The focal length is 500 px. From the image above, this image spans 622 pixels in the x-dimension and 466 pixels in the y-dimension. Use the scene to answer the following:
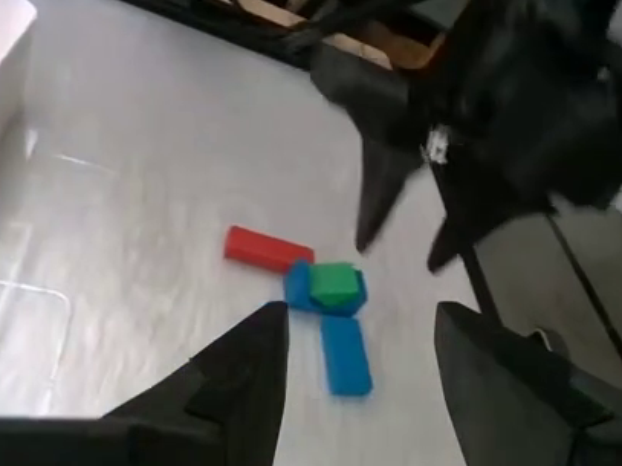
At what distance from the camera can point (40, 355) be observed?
29.2cm

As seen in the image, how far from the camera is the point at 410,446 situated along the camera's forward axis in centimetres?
36.0

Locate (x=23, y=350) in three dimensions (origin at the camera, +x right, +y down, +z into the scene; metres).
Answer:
(-0.171, 0.070, 0.289)

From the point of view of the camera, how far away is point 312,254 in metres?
0.42

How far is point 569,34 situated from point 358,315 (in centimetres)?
27.3

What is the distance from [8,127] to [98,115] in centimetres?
7.7

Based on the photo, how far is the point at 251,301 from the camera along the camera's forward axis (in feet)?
1.26

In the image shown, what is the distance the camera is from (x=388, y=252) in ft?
1.64

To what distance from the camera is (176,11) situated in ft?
2.02

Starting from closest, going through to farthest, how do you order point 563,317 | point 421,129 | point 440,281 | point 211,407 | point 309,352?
point 211,407 → point 421,129 → point 309,352 → point 440,281 → point 563,317

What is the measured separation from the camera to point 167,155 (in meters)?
0.45

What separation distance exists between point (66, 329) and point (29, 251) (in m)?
0.07

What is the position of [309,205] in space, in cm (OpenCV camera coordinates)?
(-0.2, -2.7, 49.4)

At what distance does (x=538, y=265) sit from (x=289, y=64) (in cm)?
182.4

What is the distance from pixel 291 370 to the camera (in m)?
0.36

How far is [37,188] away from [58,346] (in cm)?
13.4

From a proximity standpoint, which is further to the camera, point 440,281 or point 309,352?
point 440,281

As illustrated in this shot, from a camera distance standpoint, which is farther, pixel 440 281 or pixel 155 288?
pixel 440 281

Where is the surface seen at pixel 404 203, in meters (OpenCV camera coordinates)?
(0.106, -0.033, 0.569)

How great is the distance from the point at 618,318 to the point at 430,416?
214.5 cm

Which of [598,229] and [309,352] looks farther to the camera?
[598,229]

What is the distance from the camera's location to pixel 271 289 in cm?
40.2

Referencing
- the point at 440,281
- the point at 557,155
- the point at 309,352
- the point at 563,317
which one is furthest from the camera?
the point at 563,317
